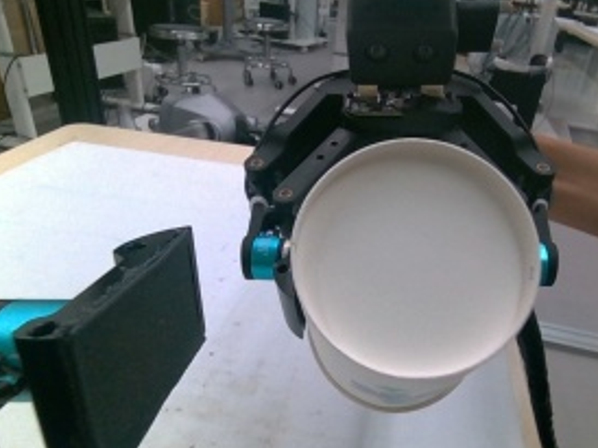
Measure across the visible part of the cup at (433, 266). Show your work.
True size: about 6.0 cm
Edges: (299, 301), (538, 239)
Apparent size = sqrt((538 - 299)^2 + (301 - 239)^2) = 247 px
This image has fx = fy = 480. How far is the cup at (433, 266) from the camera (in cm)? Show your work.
Depth = focal length * true size / apparent size = 480 * 6.0 / 247 = 11.7 cm
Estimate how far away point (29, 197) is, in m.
0.46
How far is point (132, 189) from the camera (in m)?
0.50
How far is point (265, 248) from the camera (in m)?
0.17
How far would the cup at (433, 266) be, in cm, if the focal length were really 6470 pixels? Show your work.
Depth = focal length * true size / apparent size = 6470 * 6.0 / 247 = 157.2 cm
